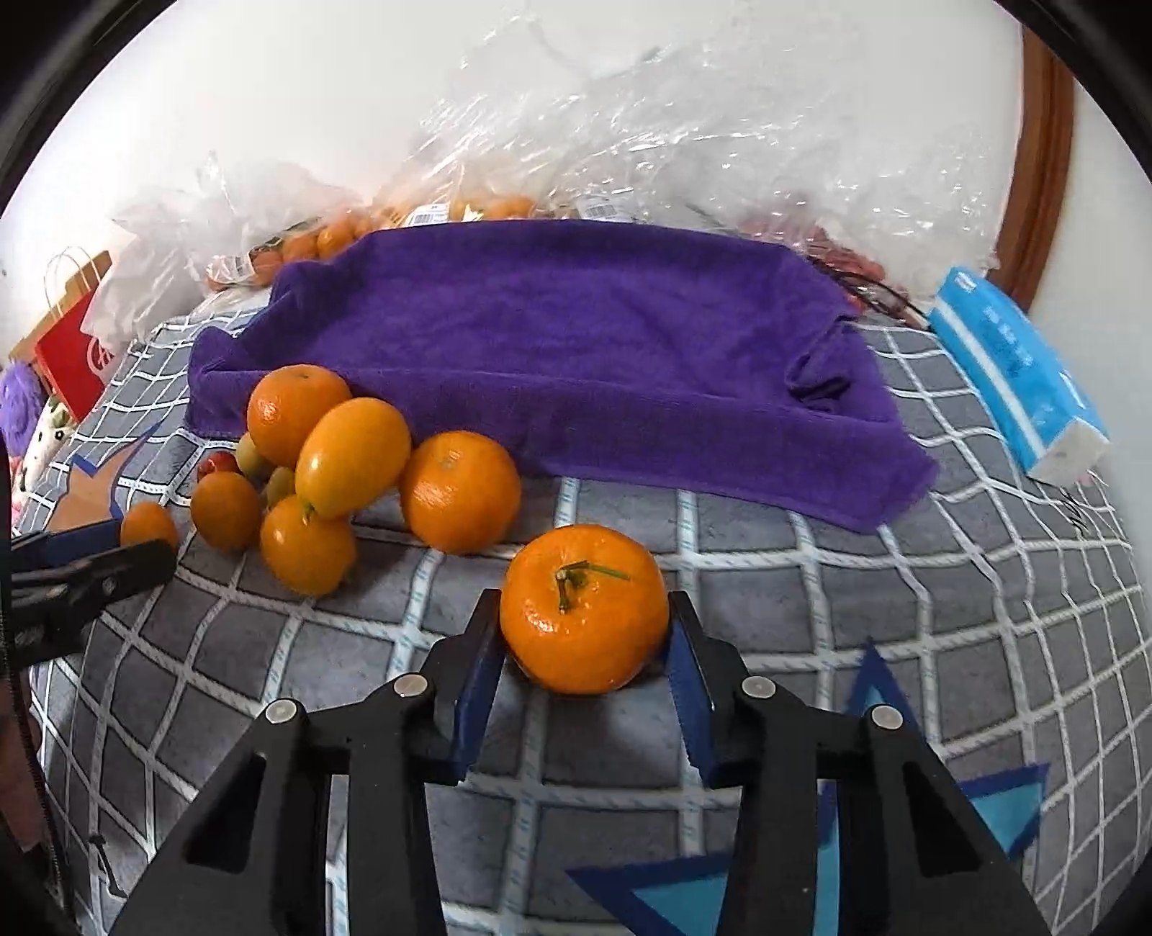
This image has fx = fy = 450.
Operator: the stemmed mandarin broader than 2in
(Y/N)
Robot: N.
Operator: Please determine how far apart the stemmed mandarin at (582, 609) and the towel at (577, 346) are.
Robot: Roughly 6.4in.
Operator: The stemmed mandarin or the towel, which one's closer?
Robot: The stemmed mandarin.
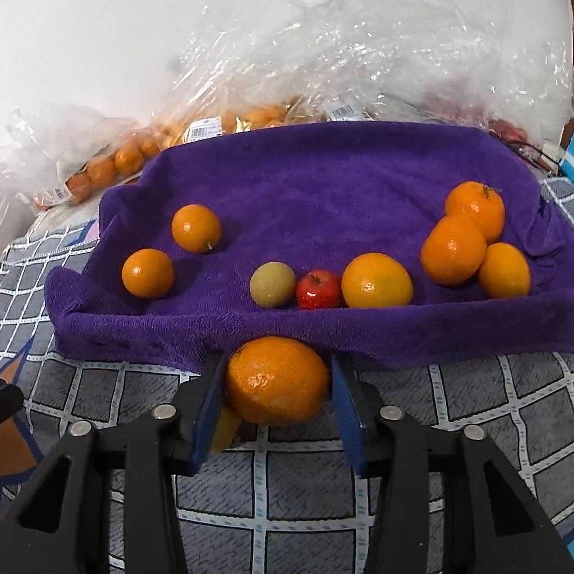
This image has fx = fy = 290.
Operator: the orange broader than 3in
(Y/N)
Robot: N.
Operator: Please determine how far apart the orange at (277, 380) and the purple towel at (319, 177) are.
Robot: Roughly 7.3in.
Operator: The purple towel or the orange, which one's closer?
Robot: The orange.
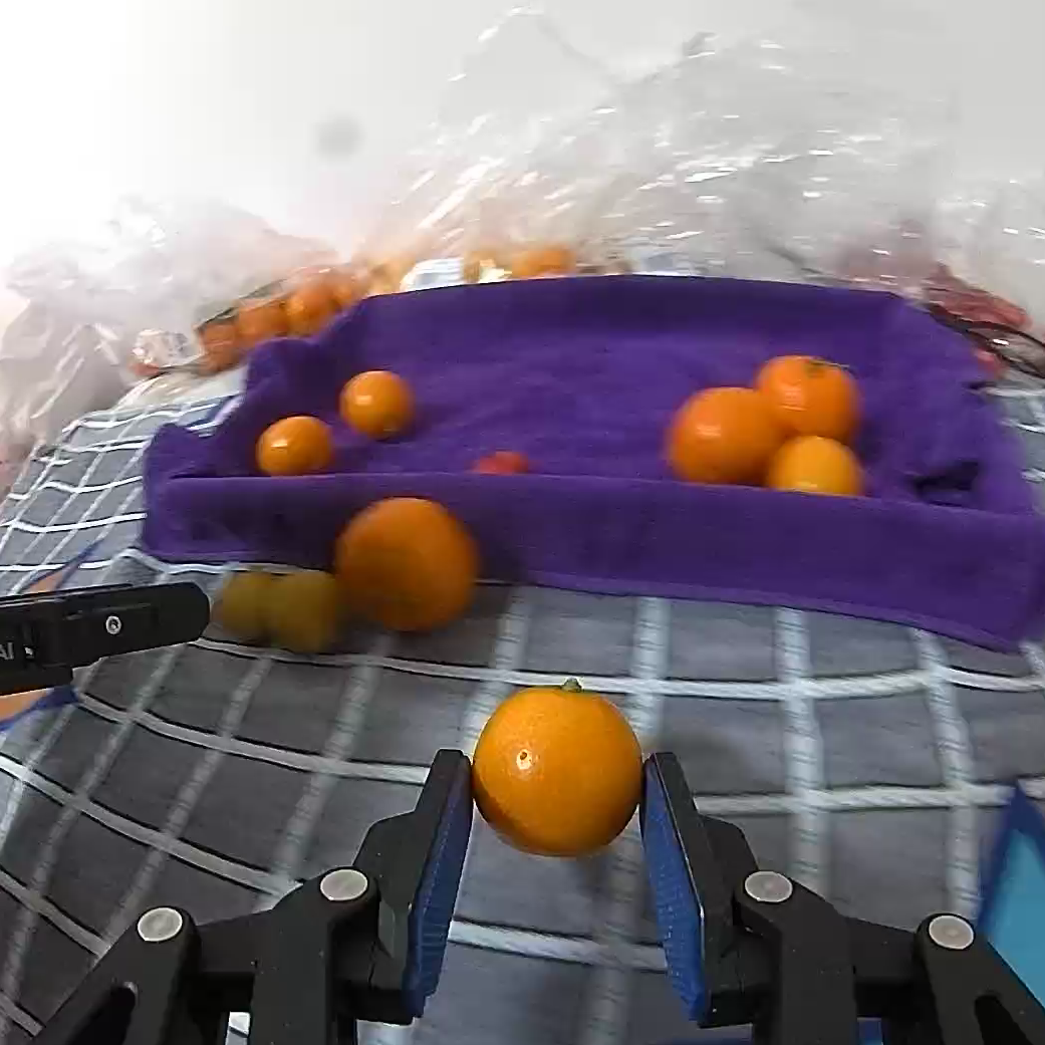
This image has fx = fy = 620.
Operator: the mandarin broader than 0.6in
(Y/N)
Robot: Y.
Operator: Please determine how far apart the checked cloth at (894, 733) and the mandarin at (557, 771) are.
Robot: Roughly 3.9in.
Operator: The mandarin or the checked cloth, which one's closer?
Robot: The mandarin.
